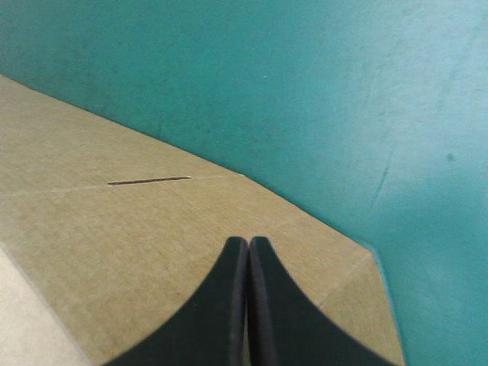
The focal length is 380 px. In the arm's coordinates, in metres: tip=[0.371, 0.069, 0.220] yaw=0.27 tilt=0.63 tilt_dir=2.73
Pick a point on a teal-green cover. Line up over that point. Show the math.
Teal-green cover: pixel (348, 104)
Going straight down, the gripper lands at: (351, 220)
Offset right in the picture ~ -0.003 m
Offset up in the picture ~ 0.075 m
Picture right, in the arm's axes = (cos(yaw), sin(yaw)) = (cos(0.27), sin(0.27)) = (0.964, 0.267)
Picture up, in the arm's axes = (-sin(yaw), cos(yaw)) = (-0.267, 0.964)
Move = offset right * picture right + offset up * picture up = -0.003 * (0.964, 0.267) + 0.075 * (-0.267, 0.964) = (-0.023, 0.071) m
Goal = tip + move = (0.371, 0.069) + (-0.023, 0.071) = (0.348, 0.140) m
Length of the move = sqrt((-0.023)**2 + 0.071**2) = 0.075 m
Lined up before the move (within 0.02 m)? 0.075 >= 0.02, so no
